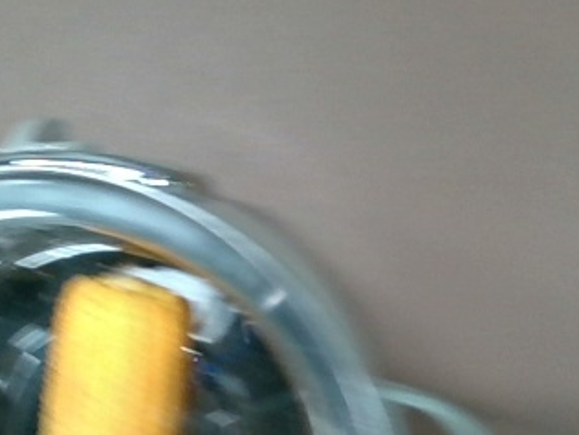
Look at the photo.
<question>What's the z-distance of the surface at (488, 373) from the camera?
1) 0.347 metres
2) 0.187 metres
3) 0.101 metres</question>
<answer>1) 0.347 metres</answer>
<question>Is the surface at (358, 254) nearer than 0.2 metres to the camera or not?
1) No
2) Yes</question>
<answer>1) No</answer>
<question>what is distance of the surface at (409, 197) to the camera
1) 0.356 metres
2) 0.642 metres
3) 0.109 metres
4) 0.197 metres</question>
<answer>1) 0.356 metres</answer>
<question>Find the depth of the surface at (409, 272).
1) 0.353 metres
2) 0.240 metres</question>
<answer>1) 0.353 metres</answer>
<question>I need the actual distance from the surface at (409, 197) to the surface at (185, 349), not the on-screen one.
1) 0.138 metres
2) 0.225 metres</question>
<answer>1) 0.138 metres</answer>
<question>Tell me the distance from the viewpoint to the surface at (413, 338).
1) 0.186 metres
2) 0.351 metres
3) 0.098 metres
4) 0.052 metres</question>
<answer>2) 0.351 metres</answer>
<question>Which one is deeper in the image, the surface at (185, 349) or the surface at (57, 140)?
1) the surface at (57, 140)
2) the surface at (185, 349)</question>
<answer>1) the surface at (57, 140)</answer>
